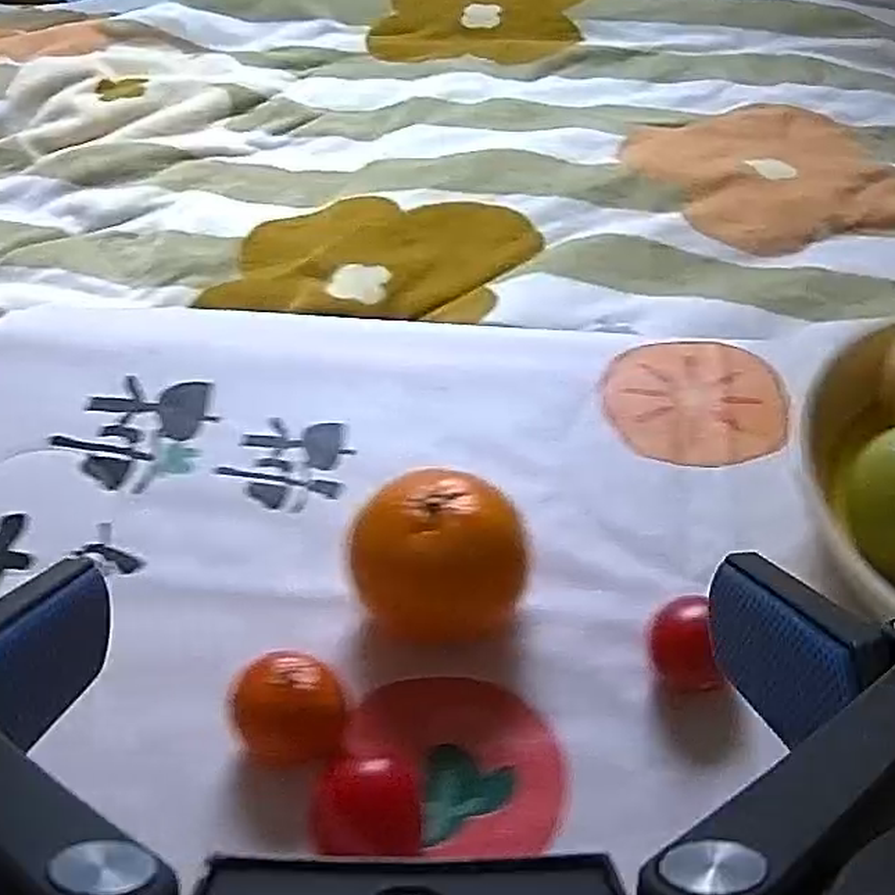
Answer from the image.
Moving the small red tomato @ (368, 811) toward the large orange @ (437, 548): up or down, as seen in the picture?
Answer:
Up
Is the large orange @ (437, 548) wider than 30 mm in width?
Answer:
Yep
